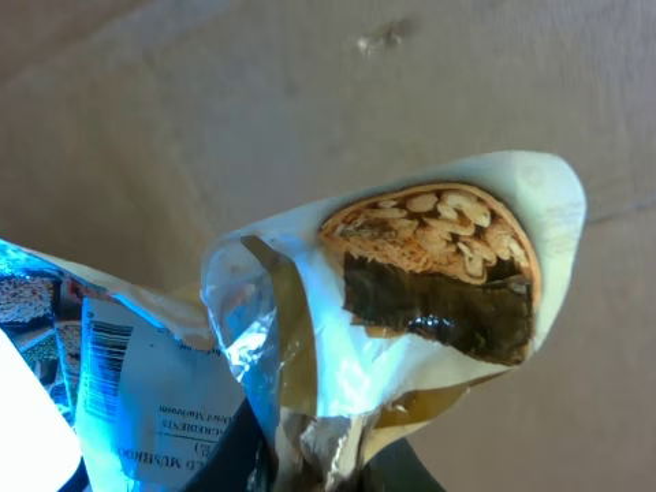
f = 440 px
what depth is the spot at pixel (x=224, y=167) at The camera is 7.4 inches from the spot at pixel (x=224, y=167).
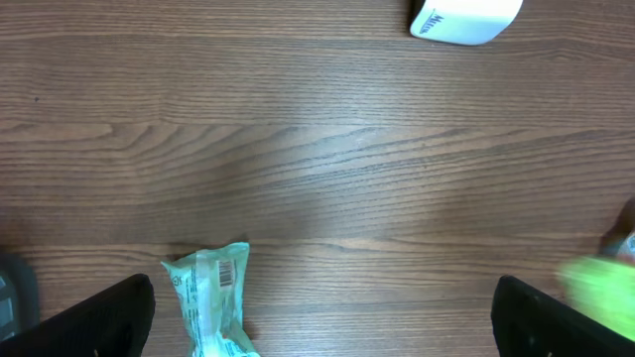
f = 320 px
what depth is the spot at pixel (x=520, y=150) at The camera is 14.3 inches from the spot at pixel (x=520, y=150).
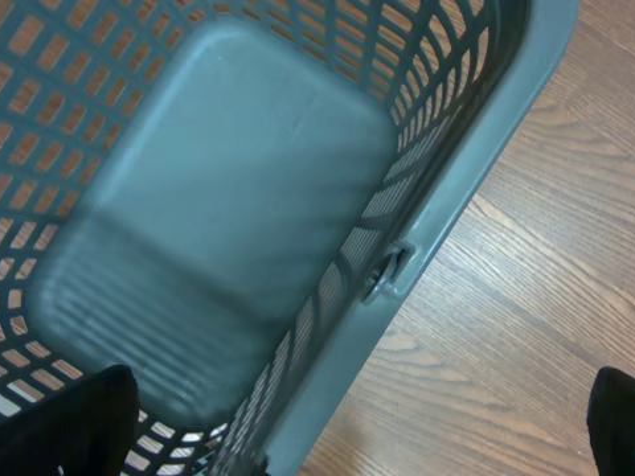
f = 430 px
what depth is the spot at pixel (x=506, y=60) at The camera is 6.1 inches from the spot at pixel (x=506, y=60).
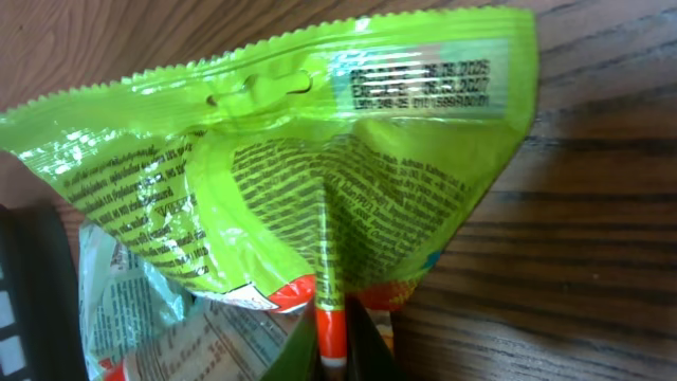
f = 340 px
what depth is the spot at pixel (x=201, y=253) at The camera is 3.9 inches from the spot at pixel (x=201, y=253).
